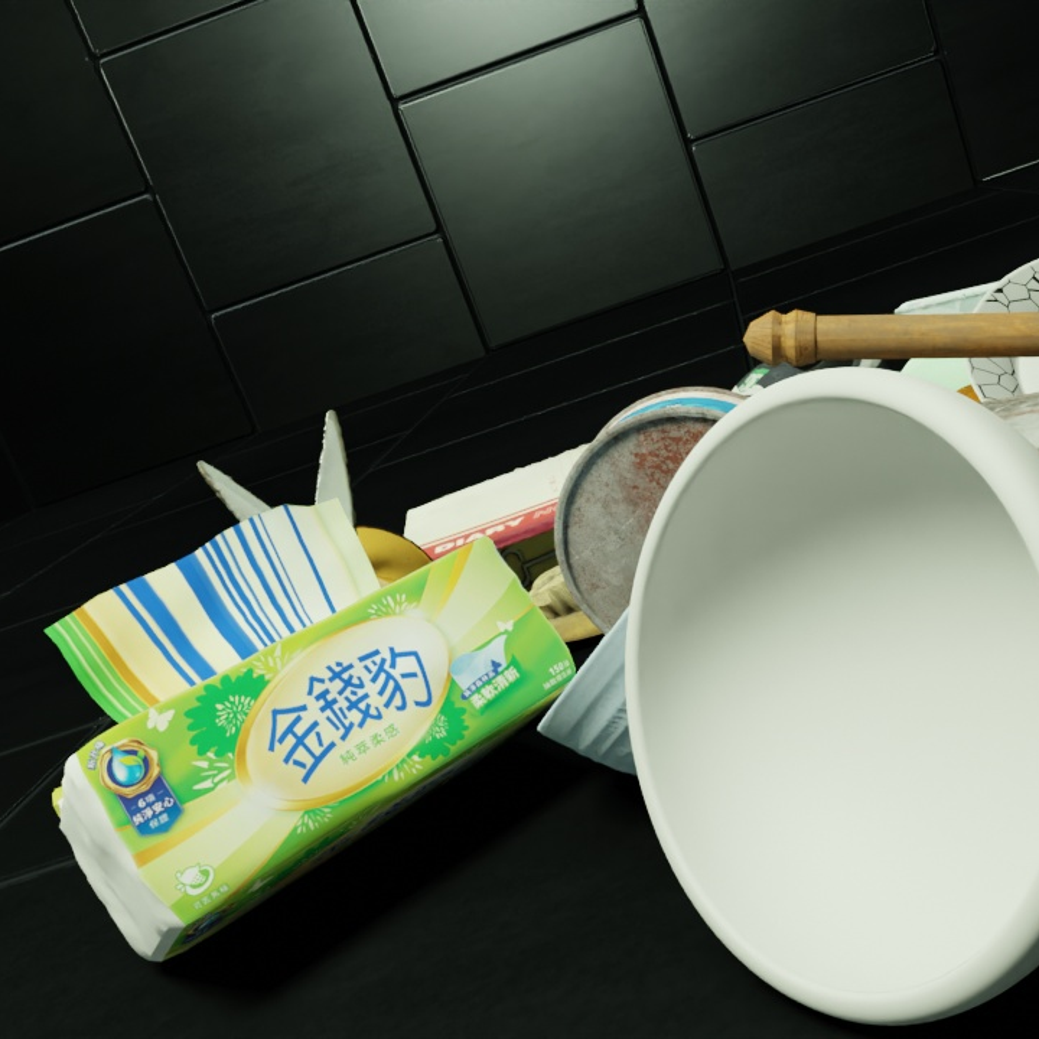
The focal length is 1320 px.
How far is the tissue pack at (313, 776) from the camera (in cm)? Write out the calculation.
Endpoints: (86, 879), (523, 589)
True size ~ 22.1 cm
Size in pixels = sqrt((523 - 86)**2 + (879 - 589)**2) = 524 px
Distance from the camera = focal length * true size / size in pixels = 1320 * 22.1 / 524 = 55.7 cm
